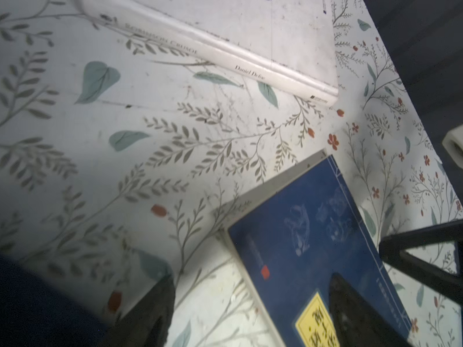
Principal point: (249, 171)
What are the components, in mm, of the vector that starts at the fingertips and ends at the white book? Use camera axes x right, y down, z forward. Answer: [17, -163, 79]
Estimate where the navy booklet is relative to the camera in 3D, returning x, y, z in mm with axes x right, y down, z forward. Answer: [42, 48, 154]
